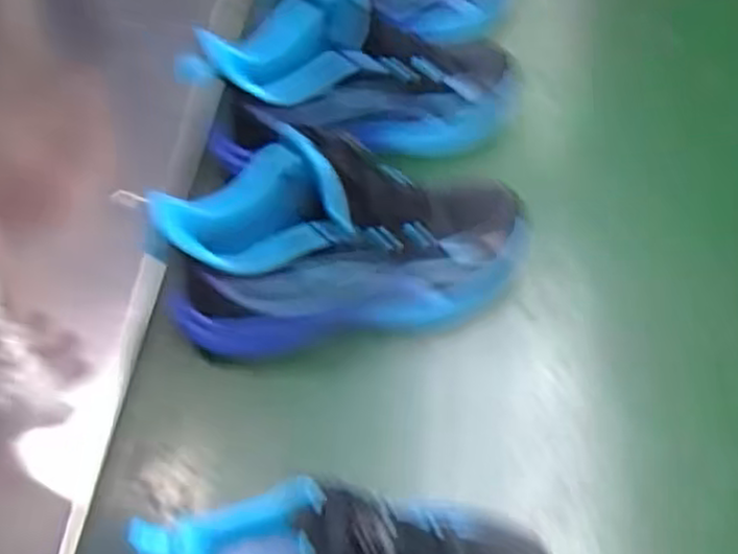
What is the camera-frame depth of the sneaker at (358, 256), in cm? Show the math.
Opposite edges: (175, 263), (520, 201)
Physical span across the line of sight ~ 25.8 cm
Span in pixels = sqrt((520 - 175)**2 + (263 - 201)**2) = 351 px
Focal length ~ 760 px
Distance = focal length * physical span / span in pixels = 760 * 25.8 / 351 = 55.9 cm
